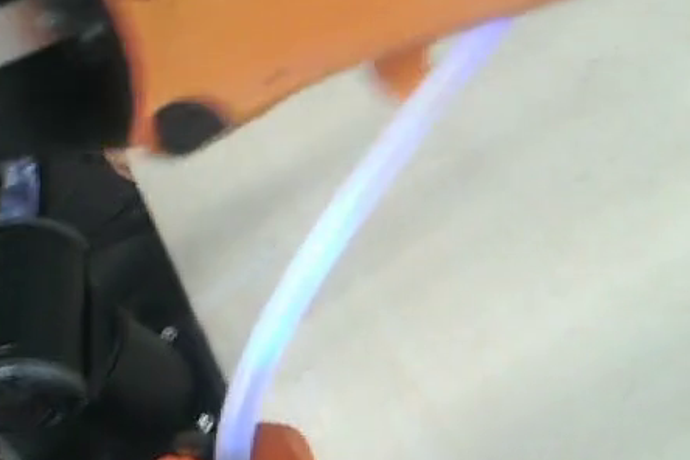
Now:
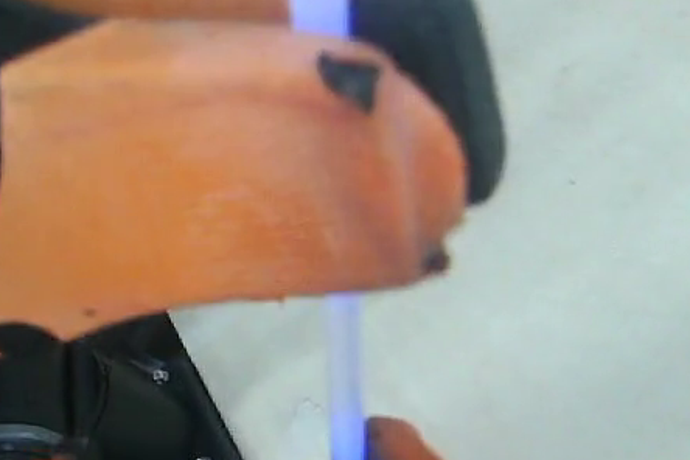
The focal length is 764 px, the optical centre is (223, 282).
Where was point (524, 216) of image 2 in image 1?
[538, 205]
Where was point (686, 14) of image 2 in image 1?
out of view
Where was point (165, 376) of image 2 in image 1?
[174, 334]
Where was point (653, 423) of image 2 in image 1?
[648, 408]
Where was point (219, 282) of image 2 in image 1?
moved
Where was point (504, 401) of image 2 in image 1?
[505, 379]
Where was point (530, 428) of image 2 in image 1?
[529, 405]
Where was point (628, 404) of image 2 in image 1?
[625, 389]
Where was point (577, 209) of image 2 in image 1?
[591, 201]
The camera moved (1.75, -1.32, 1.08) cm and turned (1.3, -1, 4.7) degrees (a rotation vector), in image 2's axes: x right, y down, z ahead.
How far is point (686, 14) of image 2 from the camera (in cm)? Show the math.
Same point in image 1: out of view, so can't triangulate
Depth ≈ 43.8 cm
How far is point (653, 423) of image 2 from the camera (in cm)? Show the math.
Same point in image 1: (648, 408)
Lens distortion: small
With the camera's turn undone = (648, 408) rotated by (-1.3, 1, -4.7) degrees = (677, 391)
Disparity in y = 391 - 423 = -32 px
Pixels from centre = 391 - 282 = 109 px
Depth = (focal length × move down - pixels from centre × move ahead) / disparity = (764 × (-1.32) - 109 × 1.08) / (-32) = (-1008.48 - 117.72) / (-32) = -1126.2 / (-32) = 35.2 cm
